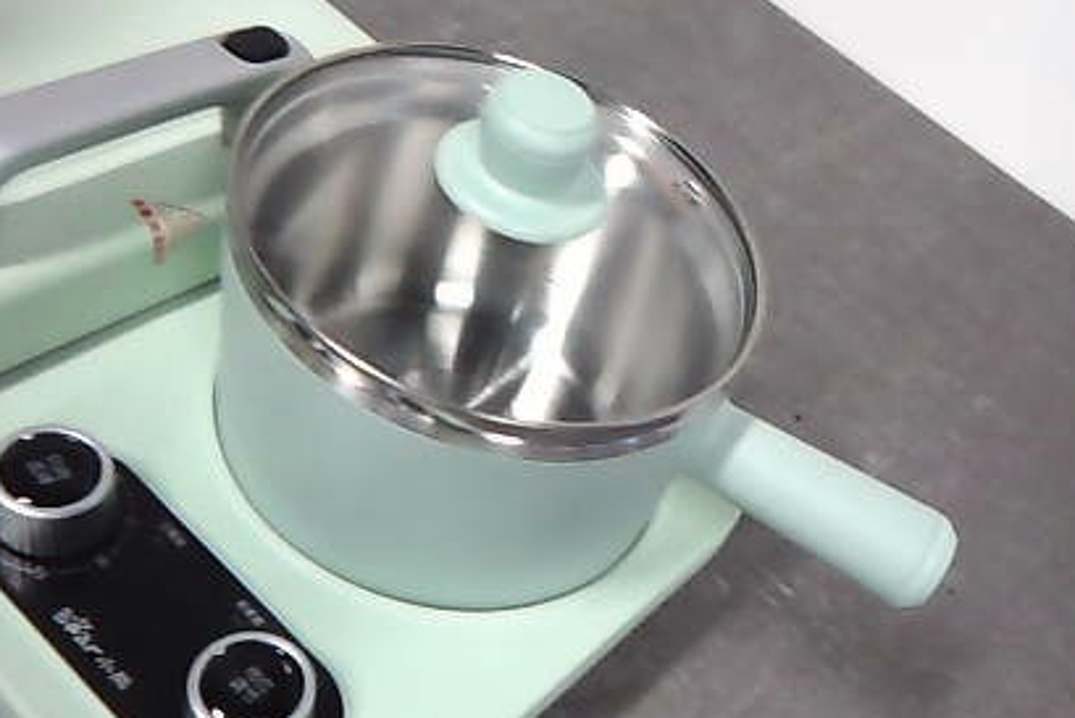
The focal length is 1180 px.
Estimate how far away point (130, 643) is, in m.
0.325
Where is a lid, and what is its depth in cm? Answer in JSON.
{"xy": [597, 301], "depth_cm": 38.3}
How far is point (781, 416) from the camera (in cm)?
53.8
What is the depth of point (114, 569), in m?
0.337
